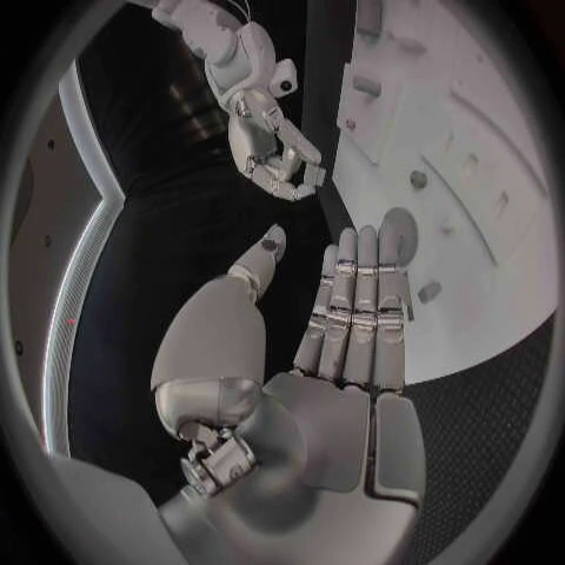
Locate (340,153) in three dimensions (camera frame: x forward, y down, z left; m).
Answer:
(0.293, -0.225, -0.119)

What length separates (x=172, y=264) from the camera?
2.520 feet

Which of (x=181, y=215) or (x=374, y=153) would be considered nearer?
(x=374, y=153)

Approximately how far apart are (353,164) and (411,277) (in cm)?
19.7

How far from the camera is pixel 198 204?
98.7 cm

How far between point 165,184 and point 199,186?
45.6 centimetres

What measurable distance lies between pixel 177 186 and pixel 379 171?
4.958 feet

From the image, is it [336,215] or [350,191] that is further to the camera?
[336,215]

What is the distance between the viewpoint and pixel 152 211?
97.0 centimetres

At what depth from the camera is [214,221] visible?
90.7 centimetres

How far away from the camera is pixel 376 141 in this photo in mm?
167

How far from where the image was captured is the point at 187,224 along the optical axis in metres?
0.90

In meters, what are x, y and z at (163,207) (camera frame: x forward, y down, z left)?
(0.983, -0.473, 0.970)

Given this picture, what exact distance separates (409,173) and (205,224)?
3.355 ft

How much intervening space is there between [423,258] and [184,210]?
4.176 feet

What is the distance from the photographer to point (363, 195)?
24.7 cm

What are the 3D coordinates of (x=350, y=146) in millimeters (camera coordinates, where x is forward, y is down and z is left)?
(249, -209, -123)

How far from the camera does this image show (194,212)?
952mm

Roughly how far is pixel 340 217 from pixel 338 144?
5.52 inches

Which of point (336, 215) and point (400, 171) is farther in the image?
point (336, 215)

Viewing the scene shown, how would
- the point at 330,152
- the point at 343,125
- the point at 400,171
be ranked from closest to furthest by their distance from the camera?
1. the point at 400,171
2. the point at 343,125
3. the point at 330,152

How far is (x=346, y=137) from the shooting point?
25.2 cm

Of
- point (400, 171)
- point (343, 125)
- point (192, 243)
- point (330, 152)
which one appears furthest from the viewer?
point (192, 243)
